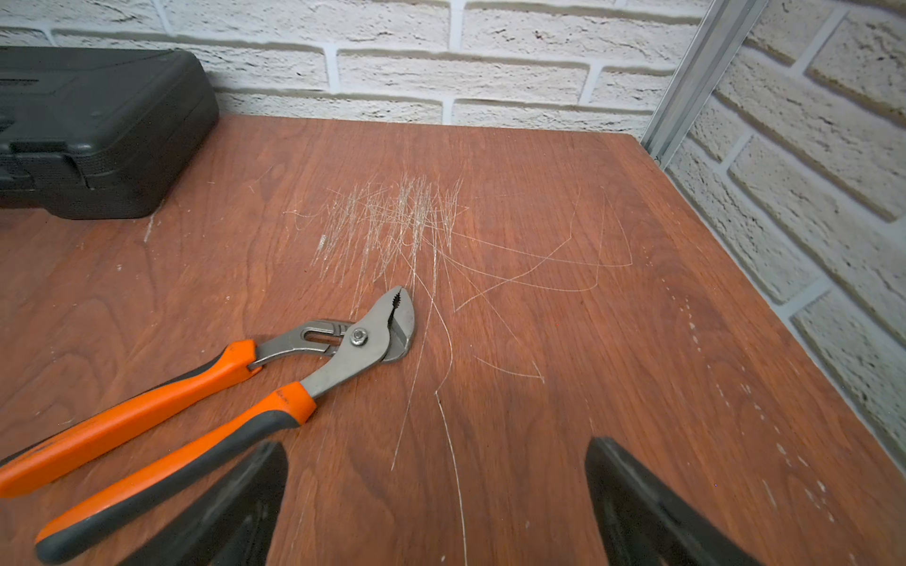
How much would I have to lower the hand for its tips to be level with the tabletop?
about 7.3 cm
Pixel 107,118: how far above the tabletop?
about 5.9 cm
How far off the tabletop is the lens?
about 17.8 cm
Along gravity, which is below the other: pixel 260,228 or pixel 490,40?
pixel 260,228
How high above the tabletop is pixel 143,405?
about 1.9 cm
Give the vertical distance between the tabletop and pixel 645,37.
about 9.2 cm
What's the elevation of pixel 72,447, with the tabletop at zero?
about 1.9 cm
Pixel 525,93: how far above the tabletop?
about 3.3 cm
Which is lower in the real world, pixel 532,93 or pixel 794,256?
pixel 794,256
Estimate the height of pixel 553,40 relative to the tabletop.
about 8.3 cm
